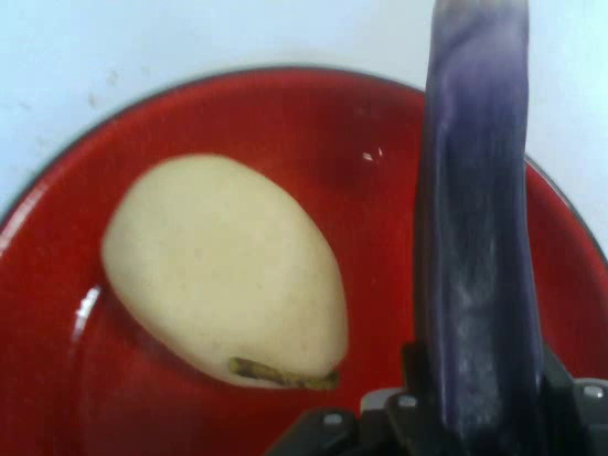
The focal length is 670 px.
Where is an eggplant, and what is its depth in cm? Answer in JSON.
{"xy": [477, 319], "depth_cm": 16.1}
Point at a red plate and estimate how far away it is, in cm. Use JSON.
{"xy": [118, 438], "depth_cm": 25.8}
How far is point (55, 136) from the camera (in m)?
0.28
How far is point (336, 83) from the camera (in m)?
0.26
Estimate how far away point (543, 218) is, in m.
0.27
